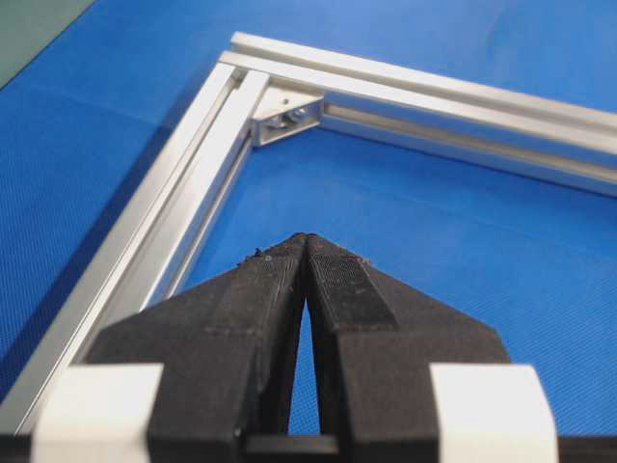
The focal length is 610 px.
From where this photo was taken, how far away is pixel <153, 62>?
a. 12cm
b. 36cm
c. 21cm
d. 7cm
b
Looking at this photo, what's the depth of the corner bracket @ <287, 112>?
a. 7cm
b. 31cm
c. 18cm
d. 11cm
b
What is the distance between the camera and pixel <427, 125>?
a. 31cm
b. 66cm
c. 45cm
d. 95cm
a
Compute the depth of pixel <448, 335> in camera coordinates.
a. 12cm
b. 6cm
b
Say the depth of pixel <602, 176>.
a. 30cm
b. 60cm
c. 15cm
a
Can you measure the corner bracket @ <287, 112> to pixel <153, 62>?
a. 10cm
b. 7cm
a
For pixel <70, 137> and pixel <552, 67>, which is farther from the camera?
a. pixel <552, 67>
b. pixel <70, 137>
a
